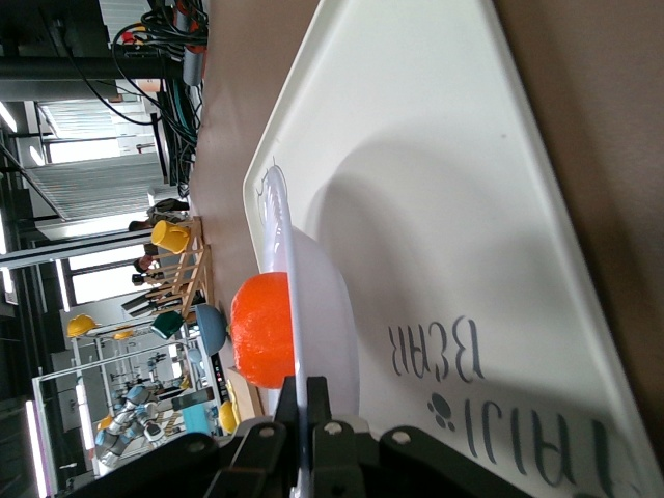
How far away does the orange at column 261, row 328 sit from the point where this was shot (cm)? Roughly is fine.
20 cm
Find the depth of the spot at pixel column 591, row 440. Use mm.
131 mm
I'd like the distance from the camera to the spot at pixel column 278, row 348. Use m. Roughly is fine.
0.20 m
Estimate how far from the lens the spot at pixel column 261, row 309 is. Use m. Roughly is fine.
0.21 m
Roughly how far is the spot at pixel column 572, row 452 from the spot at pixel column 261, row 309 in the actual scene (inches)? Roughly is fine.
6 in
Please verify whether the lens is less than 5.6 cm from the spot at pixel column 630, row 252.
no
